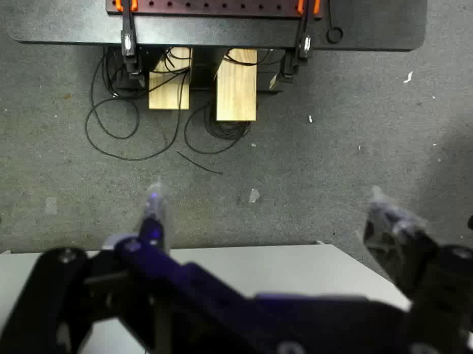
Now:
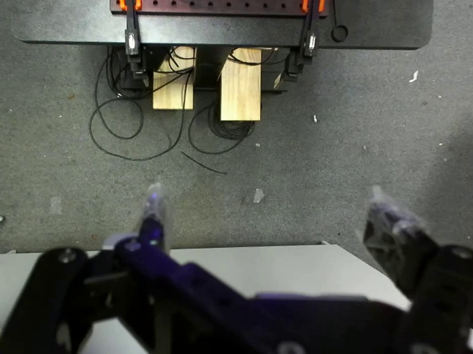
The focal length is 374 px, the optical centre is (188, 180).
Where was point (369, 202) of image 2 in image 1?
[368, 202]
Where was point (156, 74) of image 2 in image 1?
[152, 73]
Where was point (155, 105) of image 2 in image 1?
[151, 105]
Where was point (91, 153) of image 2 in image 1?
[86, 153]
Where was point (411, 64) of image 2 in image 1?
[405, 65]
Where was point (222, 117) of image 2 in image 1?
[218, 117]
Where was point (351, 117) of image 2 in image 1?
[346, 118]
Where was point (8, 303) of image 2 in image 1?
[3, 304]
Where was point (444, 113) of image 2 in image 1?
[438, 114]
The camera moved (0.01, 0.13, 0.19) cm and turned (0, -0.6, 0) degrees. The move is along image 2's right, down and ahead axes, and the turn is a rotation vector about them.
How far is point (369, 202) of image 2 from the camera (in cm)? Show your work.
Same point in image 1: (368, 202)
Lens distortion: small
Without the rotation = (368, 202) rotated by (0, 0.6, 0) degrees = (373, 202)
Parallax in x = 373 - 369 = 4 px, too small to triangulate
Estimated depth ~ 165.2 cm
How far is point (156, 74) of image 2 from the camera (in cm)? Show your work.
Same point in image 1: (152, 73)
Lens distortion: small
Without the rotation = (152, 73) rotated by (0, 0.6, 0) degrees = (156, 73)
Parallax in y = 73 - 74 = -1 px, too small to triangulate
Estimated depth ~ 149.2 cm
